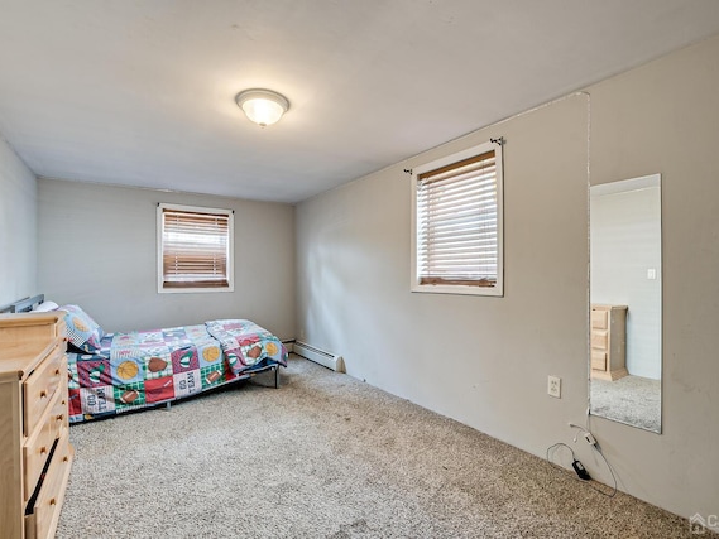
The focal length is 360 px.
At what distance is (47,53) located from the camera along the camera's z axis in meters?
1.67

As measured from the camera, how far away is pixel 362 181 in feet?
12.9

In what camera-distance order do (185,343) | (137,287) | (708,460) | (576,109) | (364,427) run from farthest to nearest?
(137,287), (185,343), (364,427), (576,109), (708,460)

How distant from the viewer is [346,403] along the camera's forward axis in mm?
3226

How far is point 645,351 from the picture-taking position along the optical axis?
73.7 inches

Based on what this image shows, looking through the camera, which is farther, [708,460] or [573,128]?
[573,128]

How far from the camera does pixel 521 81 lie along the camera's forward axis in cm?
196

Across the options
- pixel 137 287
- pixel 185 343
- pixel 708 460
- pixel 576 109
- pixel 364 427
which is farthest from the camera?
pixel 137 287

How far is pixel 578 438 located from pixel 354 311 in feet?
7.92

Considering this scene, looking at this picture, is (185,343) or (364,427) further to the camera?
(185,343)

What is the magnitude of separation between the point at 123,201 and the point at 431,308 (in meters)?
3.74

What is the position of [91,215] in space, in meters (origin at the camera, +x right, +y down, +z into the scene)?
(-3.02, -0.61, 4.04)

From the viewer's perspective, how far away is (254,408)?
310 cm

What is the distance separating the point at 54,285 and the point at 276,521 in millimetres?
3739

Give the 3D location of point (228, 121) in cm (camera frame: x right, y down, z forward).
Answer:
(-90, -101, 246)

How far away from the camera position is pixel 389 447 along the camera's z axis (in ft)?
7.94

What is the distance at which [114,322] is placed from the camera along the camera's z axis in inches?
163

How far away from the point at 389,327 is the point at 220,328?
72.3 inches

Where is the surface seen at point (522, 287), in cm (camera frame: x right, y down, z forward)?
(107, 12, 238)

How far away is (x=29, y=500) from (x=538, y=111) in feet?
10.4

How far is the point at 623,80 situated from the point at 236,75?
202cm

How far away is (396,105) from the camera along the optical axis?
2232 millimetres
